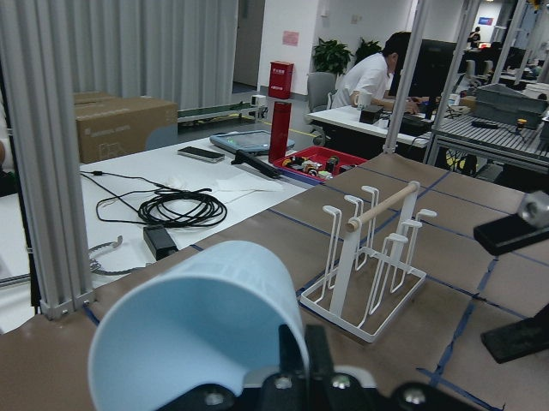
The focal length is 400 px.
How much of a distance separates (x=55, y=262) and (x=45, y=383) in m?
0.15

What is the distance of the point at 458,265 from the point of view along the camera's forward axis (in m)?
0.81

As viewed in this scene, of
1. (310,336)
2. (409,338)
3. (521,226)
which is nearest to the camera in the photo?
(310,336)

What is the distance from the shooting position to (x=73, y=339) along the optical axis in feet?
1.73

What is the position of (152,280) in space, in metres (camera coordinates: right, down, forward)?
(-0.051, 0.030, 0.162)

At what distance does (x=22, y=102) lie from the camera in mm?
424

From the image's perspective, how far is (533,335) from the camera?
26.1 centimetres

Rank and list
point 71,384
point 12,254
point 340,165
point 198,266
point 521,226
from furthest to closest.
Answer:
point 340,165
point 12,254
point 71,384
point 521,226
point 198,266

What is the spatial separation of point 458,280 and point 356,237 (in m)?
0.33

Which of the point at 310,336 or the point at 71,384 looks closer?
the point at 310,336

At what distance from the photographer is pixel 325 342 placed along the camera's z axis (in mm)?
142

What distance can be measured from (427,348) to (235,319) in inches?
18.24

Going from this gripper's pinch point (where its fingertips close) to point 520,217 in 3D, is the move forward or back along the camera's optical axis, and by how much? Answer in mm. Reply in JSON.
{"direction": "forward", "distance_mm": 60}

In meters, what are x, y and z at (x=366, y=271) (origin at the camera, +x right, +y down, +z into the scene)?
(0.171, 0.121, 0.754)

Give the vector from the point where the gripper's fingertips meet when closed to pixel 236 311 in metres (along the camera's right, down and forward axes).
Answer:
(-0.035, 0.001, 0.062)

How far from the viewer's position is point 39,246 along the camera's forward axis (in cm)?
49.6

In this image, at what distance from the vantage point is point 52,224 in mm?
497

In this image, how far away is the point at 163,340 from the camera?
0.19 meters

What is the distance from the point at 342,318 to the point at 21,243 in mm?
695

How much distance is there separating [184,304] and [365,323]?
0.47 metres

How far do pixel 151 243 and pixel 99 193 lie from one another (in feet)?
1.16

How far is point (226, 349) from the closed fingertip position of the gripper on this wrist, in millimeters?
66

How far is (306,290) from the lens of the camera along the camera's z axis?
66.1cm

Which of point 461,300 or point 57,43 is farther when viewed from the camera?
point 461,300

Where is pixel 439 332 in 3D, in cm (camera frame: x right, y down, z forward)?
(25.3, 19.6, 61.8)

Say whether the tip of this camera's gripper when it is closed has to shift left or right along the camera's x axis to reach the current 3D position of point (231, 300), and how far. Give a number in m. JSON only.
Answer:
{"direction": "left", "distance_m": 0.038}

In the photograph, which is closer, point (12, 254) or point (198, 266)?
point (198, 266)
